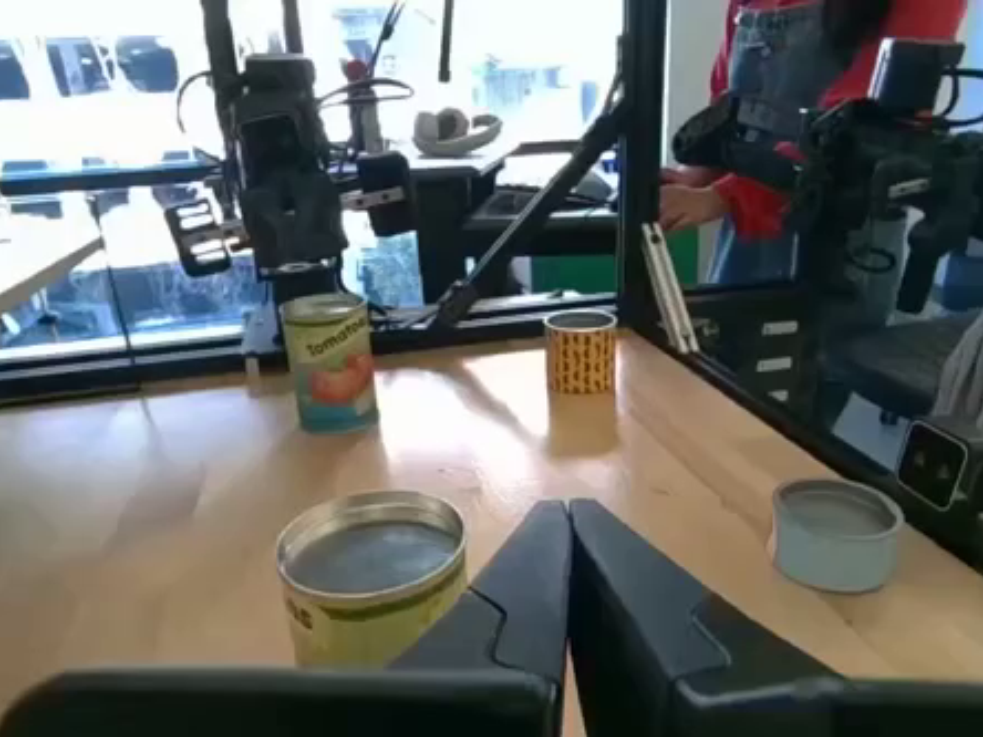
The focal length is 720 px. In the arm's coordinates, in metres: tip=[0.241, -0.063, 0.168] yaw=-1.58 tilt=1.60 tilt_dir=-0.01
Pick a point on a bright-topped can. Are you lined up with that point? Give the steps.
Bright-topped can: at (373, 569)
Going straight down, the gripper lands: below the image
Offset right in the image ≈ -0.054 m
Offset up in the image ≈ 0.114 m
Image right, in the arm's axes = (cos(yaw), sin(yaw)) = (cos(-1.58), sin(-1.58)) = (-0.009, -1.000)
Image up, in the arm's axes = (-sin(yaw), cos(yaw)) = (1.000, -0.009)
Move = offset right * image right + offset up * image up = -0.054 * (-0.009, -1.000) + 0.114 * (1.000, -0.009) = (0.114, 0.053) m
Goal = tip + move = (0.241, -0.063) + (0.114, 0.053) = (0.355, -0.010) m
Length of the move = sqrt(0.114^2 + 0.053^2) = 0.126 m
Lined up (within 0.02 m)? 0.126 >= 0.02, so no
